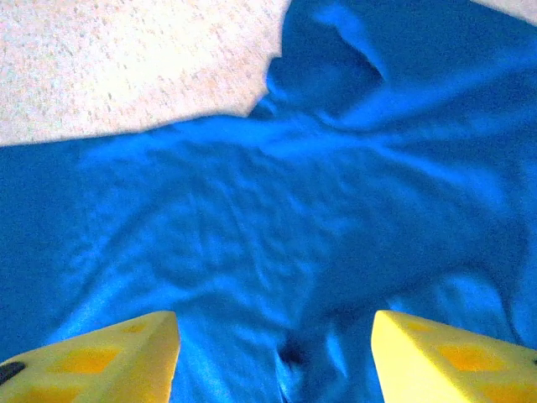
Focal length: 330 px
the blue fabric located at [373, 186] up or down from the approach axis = down
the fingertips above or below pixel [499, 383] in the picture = above
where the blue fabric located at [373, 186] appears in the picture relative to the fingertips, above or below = above
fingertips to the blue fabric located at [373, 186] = 168 mm
